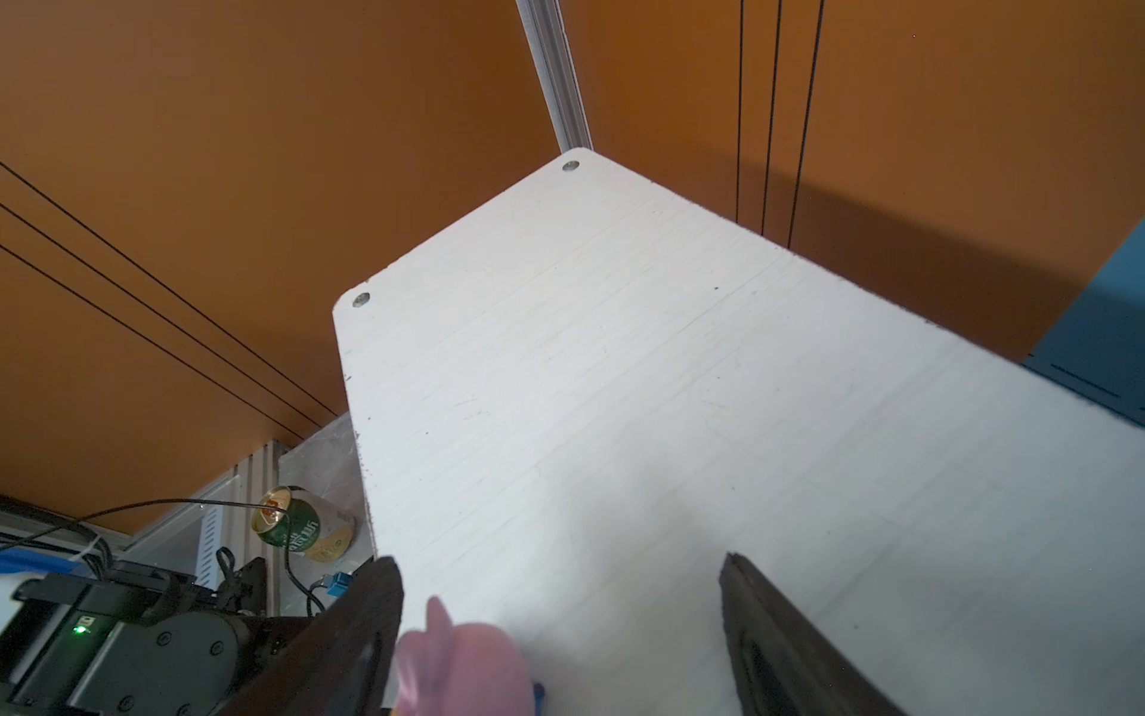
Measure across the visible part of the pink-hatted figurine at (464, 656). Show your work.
True span ≈ 2.7 cm
Endpoints: (395, 656), (522, 656)
Span in the image = 522 - 395 = 127 px
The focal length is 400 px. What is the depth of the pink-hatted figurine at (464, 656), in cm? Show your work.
Depth = focal length × true span / span in the image = 400 × 2.7 / 127 = 8.5 cm
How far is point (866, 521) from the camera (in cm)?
10.6
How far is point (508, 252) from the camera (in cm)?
23.3
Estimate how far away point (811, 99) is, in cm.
33.1
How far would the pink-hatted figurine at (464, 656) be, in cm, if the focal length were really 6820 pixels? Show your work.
Depth = focal length × true span / span in the image = 6820 × 2.7 / 127 = 145.0 cm
